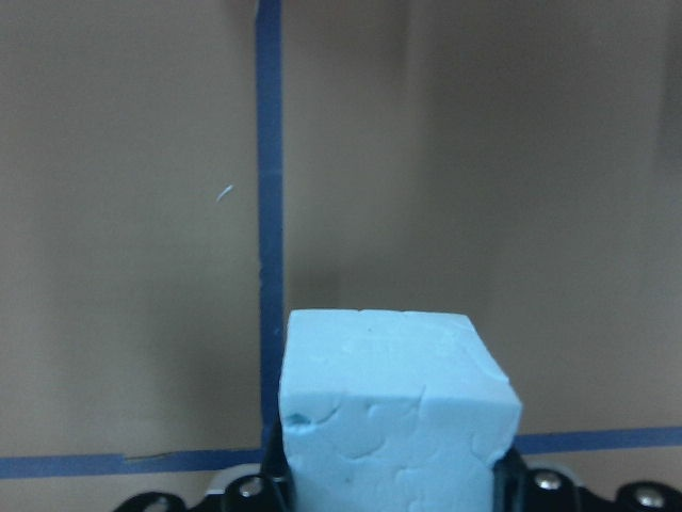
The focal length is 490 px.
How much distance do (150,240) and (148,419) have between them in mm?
78

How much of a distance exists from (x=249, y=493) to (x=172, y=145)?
13.5 cm

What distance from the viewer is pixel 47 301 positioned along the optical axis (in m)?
0.199

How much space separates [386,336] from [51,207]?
0.140 metres

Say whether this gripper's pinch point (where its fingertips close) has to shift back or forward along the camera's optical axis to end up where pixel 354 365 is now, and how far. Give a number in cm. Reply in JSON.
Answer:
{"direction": "back", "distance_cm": 3.1}

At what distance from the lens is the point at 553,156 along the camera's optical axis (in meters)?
0.201

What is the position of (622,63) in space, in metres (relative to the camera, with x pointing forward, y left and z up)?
(0.196, -0.111, 0.077)

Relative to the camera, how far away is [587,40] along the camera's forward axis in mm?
193

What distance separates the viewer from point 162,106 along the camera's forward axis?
0.614 feet

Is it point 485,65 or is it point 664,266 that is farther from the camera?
point 664,266

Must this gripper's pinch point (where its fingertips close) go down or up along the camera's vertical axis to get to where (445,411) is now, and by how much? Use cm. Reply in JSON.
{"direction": "up", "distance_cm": 2.1}

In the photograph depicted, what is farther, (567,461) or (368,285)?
(567,461)

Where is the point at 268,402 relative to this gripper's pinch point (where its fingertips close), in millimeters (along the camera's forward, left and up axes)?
(53, 45, -5)

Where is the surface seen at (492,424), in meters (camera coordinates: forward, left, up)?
(0.117, -0.035, -0.039)

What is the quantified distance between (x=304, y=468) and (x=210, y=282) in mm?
103

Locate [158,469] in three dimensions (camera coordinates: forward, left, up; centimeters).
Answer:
(21.6, 8.1, -9.3)

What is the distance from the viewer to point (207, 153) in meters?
0.192

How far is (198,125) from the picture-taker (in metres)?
0.190

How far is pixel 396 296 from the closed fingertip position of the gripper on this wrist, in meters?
0.065

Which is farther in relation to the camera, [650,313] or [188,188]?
[650,313]

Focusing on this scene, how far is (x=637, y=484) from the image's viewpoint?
0.104 meters

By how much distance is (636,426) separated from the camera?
0.229m

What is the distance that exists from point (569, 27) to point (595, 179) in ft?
0.200

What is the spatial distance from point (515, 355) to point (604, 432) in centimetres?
6.0

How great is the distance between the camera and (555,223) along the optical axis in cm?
20.7
